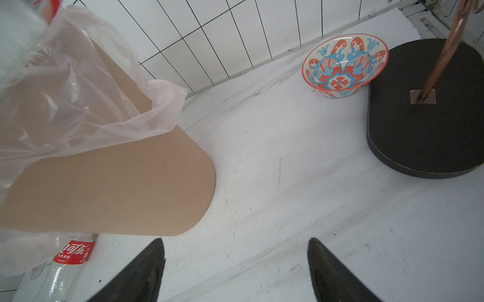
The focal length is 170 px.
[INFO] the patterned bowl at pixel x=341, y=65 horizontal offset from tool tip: right 8.1 inches
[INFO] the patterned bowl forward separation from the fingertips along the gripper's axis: 12.1 inches
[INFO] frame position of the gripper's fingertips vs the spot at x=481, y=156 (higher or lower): lower
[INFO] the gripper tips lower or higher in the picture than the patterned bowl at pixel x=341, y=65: lower
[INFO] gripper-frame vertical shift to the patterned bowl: up 3.1 inches
